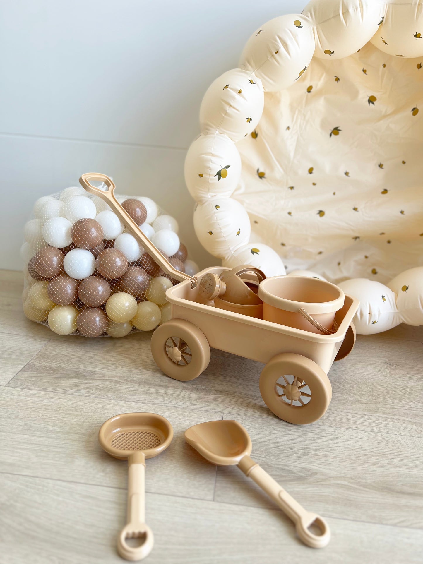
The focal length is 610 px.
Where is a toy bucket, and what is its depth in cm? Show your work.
Position in the image: (301, 303)
Edge pixels: (258, 295), (339, 308)
Span in the image = sqrt((339 - 258)**2 + (308 - 295)**2) = 82 px
Actual span ~ 13.3 cm
Distance = focal length * actual span / span in the image = 610 * 13.3 / 82 = 98.9 cm
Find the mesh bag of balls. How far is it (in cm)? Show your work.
Position in the image: (97, 264)
Edge pixels: (21, 254), (192, 274)
Span in the image = sqrt((192 - 21)**2 + (274 - 254)**2) = 172 px
Actual span ~ 32.2 cm
Distance = focal length * actual span / span in the image = 610 * 32.2 / 172 = 114.2 cm
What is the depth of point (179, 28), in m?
1.26
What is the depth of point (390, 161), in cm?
122.9
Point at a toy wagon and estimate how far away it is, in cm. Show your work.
Position in the image: (239, 335)
Edge pixels: (79, 180), (330, 394)
Span in the image = sqrt((330 - 79)**2 + (394 - 180)**2) = 330 px
Actual span ~ 54.3 cm
Distance = focal length * actual span / span in the image = 610 * 54.3 / 330 = 100.4 cm
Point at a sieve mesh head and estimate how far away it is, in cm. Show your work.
Position in the image: (135, 435)
Edge pixels: (99, 437), (172, 432)
Span in the image = sqrt((172 - 99)**2 + (437 - 432)**2) = 73 px
Actual span ~ 10.9 cm
Distance = focal length * actual span / span in the image = 610 * 10.9 / 73 = 91.1 cm
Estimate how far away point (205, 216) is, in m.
1.16
